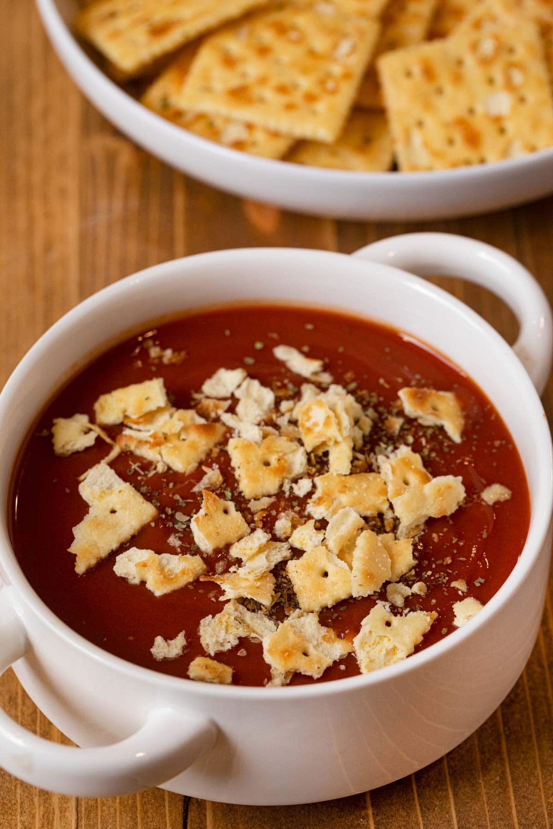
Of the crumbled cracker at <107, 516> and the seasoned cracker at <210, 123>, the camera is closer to the crumbled cracker.
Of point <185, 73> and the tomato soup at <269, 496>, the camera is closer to the tomato soup at <269, 496>.
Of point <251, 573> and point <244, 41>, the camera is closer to point <251, 573>.
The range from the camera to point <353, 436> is 11.9 inches.
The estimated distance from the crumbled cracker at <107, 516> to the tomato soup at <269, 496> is 1.3 inches.
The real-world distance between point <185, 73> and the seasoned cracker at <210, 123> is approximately 0.8 inches.
